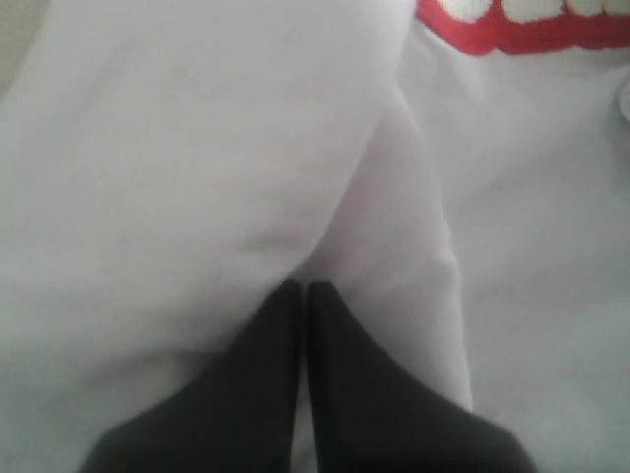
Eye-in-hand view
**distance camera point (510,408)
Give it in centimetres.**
14.4 centimetres

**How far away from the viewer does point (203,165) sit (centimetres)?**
12.6 centimetres

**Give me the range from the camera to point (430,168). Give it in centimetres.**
14.5 centimetres

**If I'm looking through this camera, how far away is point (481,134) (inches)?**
6.0 inches

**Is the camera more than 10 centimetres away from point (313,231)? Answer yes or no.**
Yes

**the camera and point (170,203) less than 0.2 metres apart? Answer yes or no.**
Yes

